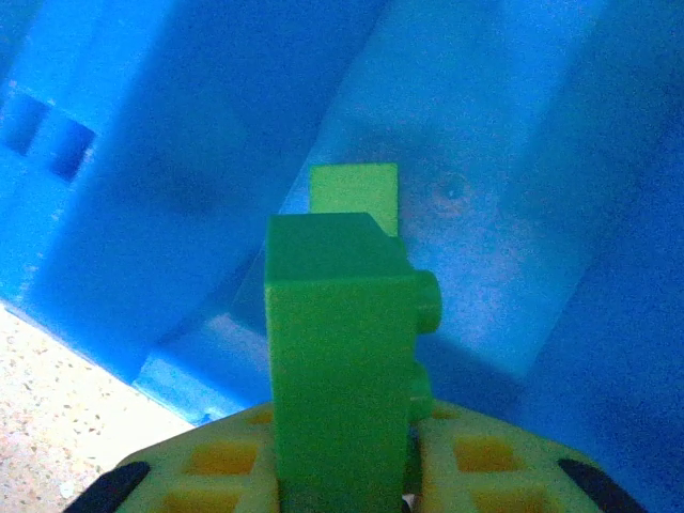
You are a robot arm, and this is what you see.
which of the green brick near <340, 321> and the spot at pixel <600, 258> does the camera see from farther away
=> the spot at pixel <600, 258>
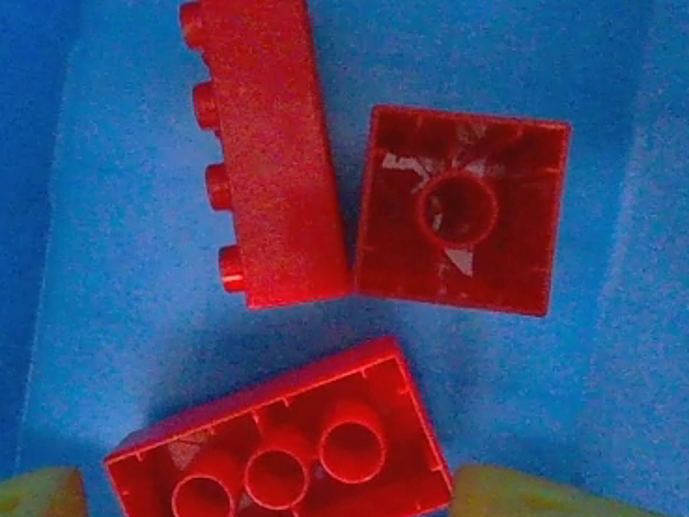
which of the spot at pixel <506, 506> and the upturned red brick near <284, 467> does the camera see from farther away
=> the upturned red brick near <284, 467>
